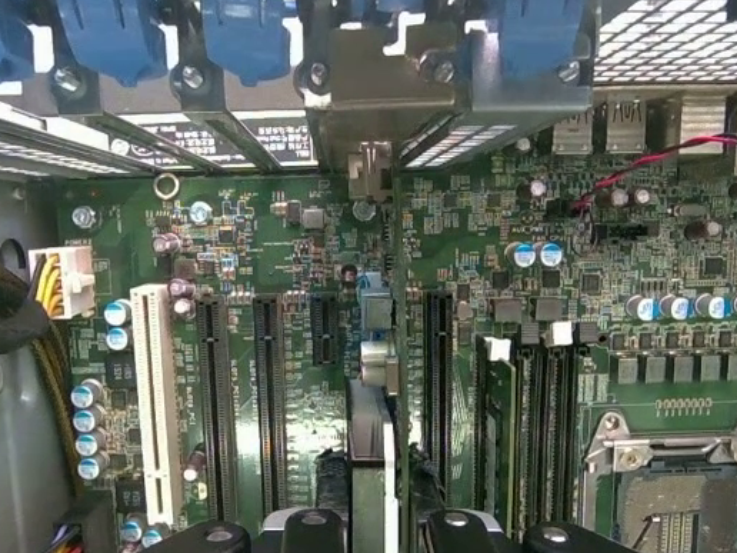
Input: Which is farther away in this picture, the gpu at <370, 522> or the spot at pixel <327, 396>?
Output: spot at pixel <327, 396>
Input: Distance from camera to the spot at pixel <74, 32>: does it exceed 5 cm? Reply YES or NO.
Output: YES
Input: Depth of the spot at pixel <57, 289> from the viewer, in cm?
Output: 17.3
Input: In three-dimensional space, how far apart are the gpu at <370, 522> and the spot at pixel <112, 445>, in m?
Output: 0.124
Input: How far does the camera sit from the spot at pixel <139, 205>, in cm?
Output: 19.7
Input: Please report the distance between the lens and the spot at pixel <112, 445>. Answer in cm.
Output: 20.2
